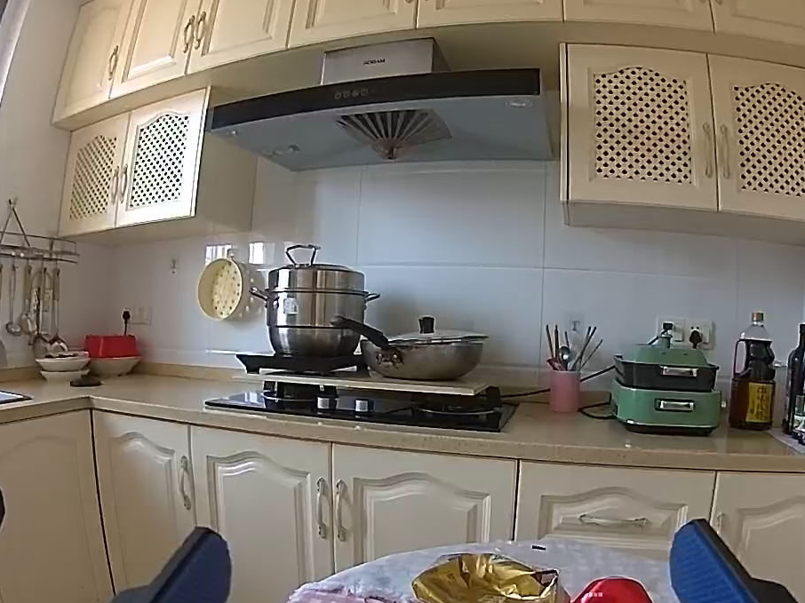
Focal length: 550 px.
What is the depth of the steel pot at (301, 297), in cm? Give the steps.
Actual size ≈ 28.1 cm
Edges: (281, 354), (336, 265)
Apparent size = √((336 - 281)² + (354 - 265)²) = 105 px
Depth = focal length × actual size / apparent size = 550 × 28.1 / 105 = 147.2 cm
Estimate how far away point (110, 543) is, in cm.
138.0
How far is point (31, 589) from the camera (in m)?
1.076
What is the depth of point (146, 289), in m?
1.949
